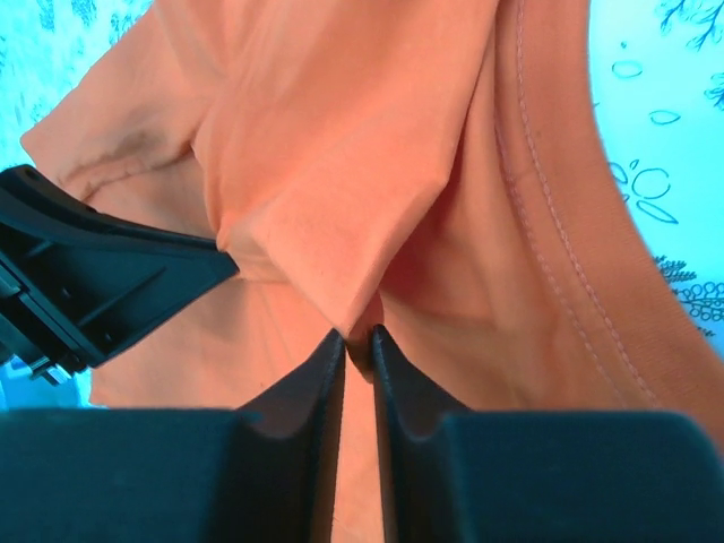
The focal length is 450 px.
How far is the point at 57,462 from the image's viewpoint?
0.032 m

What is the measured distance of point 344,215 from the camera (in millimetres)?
145

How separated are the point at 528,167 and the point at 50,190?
0.235m

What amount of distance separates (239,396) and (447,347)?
0.578 ft

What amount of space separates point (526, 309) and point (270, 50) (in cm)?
13.4

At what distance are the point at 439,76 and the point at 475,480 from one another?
0.120 m

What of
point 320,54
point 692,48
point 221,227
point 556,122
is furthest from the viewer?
point 221,227

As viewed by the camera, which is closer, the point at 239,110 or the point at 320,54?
the point at 320,54

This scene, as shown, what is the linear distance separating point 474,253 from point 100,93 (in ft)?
1.053

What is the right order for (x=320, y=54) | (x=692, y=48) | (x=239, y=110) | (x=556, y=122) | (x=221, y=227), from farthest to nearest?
(x=221, y=227) > (x=239, y=110) > (x=320, y=54) > (x=556, y=122) > (x=692, y=48)

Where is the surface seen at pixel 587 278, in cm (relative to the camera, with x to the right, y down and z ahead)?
(6.3, 0.1, 12.3)

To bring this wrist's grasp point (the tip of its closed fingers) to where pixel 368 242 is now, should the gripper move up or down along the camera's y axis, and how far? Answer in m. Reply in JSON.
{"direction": "up", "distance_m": 0.029}

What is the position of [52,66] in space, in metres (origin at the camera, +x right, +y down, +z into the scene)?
(-0.290, -0.197, 0.411)

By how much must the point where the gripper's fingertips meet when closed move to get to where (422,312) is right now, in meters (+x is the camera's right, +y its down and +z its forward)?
(0.023, -0.006, 0.013)

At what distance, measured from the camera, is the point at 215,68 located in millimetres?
203

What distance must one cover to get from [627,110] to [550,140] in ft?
0.063

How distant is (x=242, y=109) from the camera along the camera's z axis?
7.70 inches

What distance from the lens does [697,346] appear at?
0.359 feet

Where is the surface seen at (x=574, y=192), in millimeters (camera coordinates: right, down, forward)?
(58, -23, 121)

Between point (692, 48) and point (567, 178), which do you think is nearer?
point (692, 48)

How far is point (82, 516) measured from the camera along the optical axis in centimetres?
2.9

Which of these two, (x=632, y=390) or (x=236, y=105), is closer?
(x=632, y=390)

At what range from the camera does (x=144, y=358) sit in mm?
406

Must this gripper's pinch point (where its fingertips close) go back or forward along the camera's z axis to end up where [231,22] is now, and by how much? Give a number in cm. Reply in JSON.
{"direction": "forward", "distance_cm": 3.9}

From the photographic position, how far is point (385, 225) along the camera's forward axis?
0.134 m

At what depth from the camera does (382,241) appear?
0.133 meters

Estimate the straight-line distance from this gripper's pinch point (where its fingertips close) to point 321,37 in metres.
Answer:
0.102
